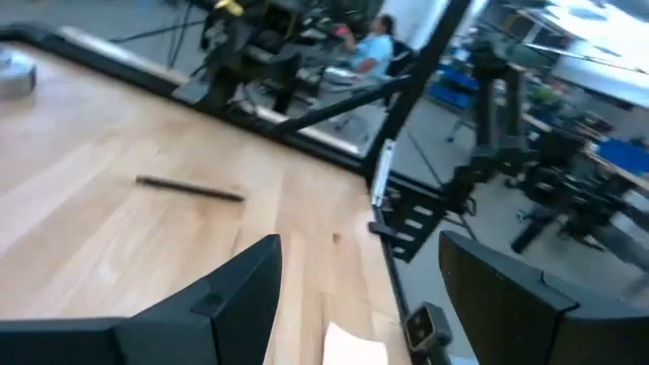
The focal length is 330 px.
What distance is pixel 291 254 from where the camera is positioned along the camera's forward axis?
1.442ft

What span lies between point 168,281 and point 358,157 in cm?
54.7

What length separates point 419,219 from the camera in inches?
31.84

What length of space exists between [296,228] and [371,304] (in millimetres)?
153

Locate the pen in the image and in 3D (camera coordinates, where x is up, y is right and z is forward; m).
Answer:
[190,188], at (-0.003, -0.193, 0.463)

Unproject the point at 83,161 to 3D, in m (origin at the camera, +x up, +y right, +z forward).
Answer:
(0.031, -0.314, 0.419)

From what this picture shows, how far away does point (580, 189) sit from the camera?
60.0 centimetres

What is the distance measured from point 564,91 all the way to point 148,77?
5332 millimetres

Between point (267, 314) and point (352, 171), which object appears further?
point (352, 171)

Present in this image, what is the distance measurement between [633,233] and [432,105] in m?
3.670

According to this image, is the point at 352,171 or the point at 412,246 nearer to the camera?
the point at 352,171

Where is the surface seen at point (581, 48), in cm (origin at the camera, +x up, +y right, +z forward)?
(183.8, 339.4, 433.2)

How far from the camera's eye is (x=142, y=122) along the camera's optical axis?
557mm

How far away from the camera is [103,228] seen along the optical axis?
0.349 meters

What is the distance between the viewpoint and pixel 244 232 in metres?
0.438

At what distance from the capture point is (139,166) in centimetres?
45.8

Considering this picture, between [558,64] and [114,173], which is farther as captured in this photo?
[558,64]

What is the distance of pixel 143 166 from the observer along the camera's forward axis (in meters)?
0.462
